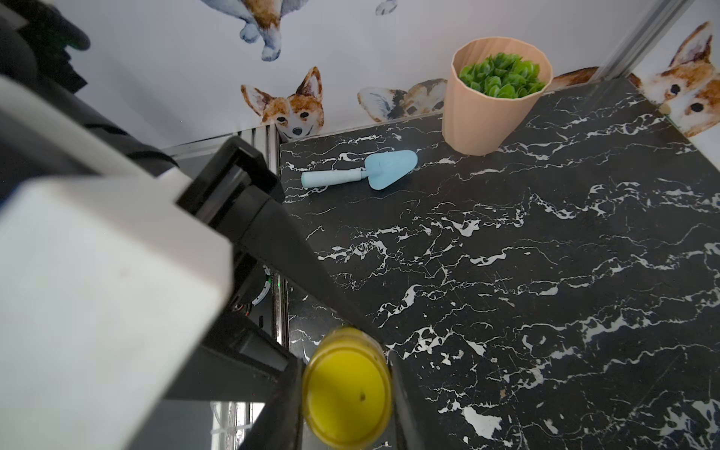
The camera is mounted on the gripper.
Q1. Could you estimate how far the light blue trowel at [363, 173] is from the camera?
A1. The camera is 43.1 cm from the light blue trowel at [363, 173].

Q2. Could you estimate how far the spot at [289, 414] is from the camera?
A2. The camera is 6.6 cm from the spot at [289, 414].

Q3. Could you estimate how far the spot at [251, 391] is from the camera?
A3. The camera is 9.8 cm from the spot at [251, 391].

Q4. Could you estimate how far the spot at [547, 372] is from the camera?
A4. The camera is 30.0 cm from the spot at [547, 372].

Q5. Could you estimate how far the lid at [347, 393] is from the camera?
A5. The camera is 8.2 cm from the lid at [347, 393].

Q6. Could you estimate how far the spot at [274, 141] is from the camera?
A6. The camera is 49.4 cm from the spot at [274, 141].

